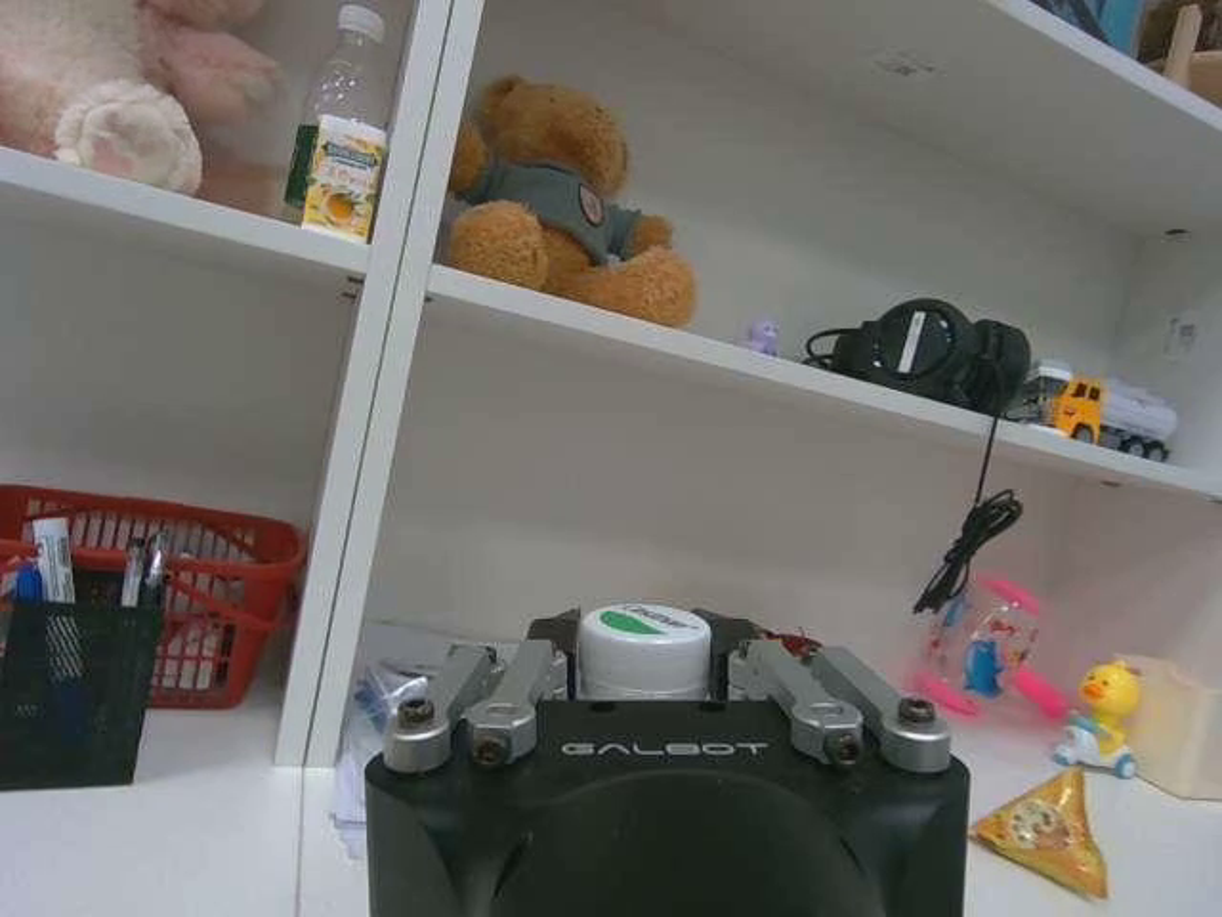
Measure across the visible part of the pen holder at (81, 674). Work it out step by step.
True span ≈ 10.9 cm
Edge pixels: (81, 602), (81, 786)
Apparent span = 786 - 602 = 184 px
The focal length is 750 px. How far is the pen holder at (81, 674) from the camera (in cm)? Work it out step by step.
Depth = focal length * true span / apparent span = 750 * 10.9 / 184 = 44.4 cm
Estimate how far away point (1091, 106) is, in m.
0.72
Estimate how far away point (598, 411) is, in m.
0.79
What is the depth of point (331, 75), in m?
0.54
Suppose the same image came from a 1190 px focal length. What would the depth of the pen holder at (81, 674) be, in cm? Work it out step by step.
Depth = focal length * true span / apparent span = 1190 * 10.9 / 184 = 70.5 cm
